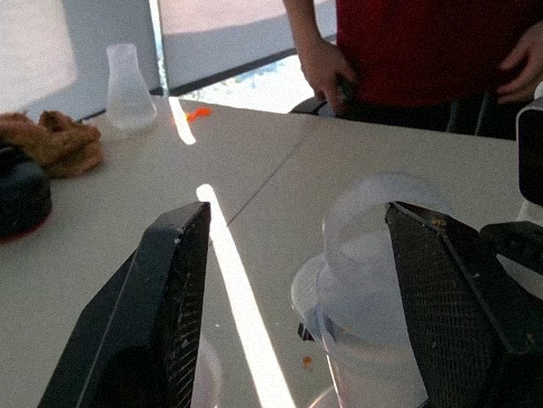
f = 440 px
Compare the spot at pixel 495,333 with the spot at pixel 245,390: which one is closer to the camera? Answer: The spot at pixel 495,333 sits closer.
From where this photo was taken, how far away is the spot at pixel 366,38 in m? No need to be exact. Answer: 0.77 m.
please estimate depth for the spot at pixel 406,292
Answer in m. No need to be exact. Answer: 0.10 m from the camera.
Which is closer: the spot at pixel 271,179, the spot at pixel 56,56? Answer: The spot at pixel 271,179 is closer to the camera.
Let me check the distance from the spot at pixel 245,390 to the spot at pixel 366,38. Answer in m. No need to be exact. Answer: roughly 0.66 m
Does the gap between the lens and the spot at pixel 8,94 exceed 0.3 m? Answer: Yes
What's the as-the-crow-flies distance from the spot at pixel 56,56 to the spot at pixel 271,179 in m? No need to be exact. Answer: Approximately 0.62 m.
